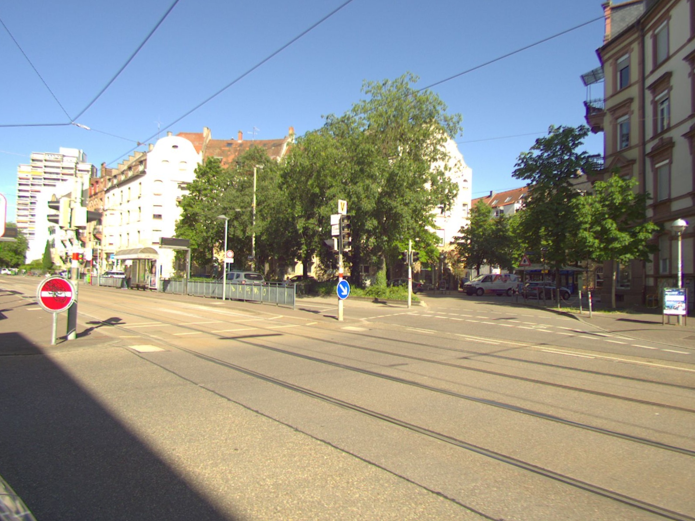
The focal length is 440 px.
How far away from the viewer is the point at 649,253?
62.7ft

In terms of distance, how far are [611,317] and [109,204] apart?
7638 cm

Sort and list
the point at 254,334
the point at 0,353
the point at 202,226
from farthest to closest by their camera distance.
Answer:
1. the point at 202,226
2. the point at 254,334
3. the point at 0,353

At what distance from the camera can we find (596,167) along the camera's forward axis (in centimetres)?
2875

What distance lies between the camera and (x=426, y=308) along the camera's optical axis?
2302 cm

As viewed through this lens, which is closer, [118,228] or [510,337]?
[510,337]

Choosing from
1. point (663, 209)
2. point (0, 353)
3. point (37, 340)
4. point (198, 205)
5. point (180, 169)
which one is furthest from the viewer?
point (180, 169)

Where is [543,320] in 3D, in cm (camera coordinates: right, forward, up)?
(783, 1784, -235)

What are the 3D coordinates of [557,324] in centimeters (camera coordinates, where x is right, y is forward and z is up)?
(776, 1647, -230)

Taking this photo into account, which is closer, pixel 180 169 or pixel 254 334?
pixel 254 334

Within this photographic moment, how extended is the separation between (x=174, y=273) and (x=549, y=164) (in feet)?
163

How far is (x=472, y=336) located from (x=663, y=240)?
18352 millimetres

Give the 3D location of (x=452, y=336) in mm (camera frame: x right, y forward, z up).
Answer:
(2770, 11739, -1966)

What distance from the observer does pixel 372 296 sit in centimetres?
2572

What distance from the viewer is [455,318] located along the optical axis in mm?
18017

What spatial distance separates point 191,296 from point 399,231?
13.1 meters

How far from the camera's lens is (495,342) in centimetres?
1079

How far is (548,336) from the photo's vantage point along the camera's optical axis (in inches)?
486

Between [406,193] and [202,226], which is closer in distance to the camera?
[406,193]

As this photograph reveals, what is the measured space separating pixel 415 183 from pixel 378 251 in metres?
4.38

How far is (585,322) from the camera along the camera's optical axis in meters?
17.5

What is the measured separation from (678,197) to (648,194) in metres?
3.29

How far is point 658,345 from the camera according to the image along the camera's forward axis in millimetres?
11896
